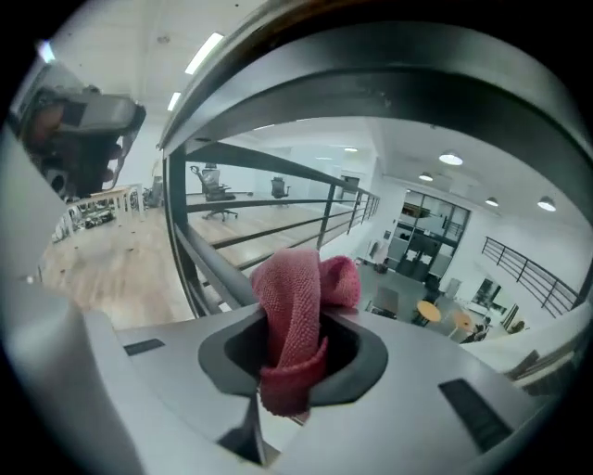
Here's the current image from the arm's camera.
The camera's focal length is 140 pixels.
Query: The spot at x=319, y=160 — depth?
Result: 16.6 ft.
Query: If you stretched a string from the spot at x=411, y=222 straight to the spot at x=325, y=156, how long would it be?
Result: 19.3 ft.
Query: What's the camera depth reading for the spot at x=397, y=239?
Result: 23.1 ft.
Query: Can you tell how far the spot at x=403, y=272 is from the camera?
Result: 23.1 ft.
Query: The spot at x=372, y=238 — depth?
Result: 25.0 ft.
